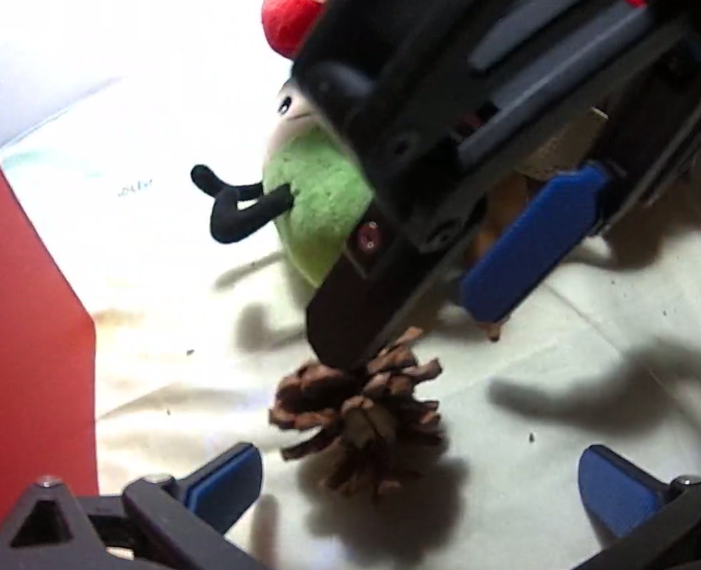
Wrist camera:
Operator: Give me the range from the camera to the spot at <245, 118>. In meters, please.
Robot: That's 0.361 m.
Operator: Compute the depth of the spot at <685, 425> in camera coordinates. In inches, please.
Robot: 5.1 in from the camera.
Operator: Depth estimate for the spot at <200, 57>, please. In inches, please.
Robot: 20.2 in from the camera.
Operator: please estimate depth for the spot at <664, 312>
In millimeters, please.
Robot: Looks like 165 mm.
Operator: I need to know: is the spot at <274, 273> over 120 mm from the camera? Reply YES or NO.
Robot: YES.
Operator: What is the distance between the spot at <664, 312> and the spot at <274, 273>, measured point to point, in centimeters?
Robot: I'd say 16.4 cm.
